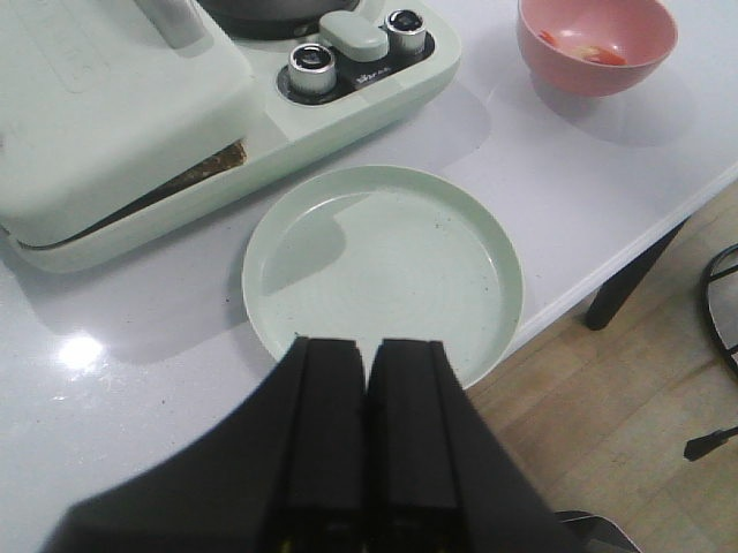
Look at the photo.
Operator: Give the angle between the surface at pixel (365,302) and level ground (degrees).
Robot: about 1 degree
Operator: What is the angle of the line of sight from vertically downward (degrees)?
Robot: about 31 degrees
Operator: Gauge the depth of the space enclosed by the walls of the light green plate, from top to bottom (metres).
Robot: about 0.016 m
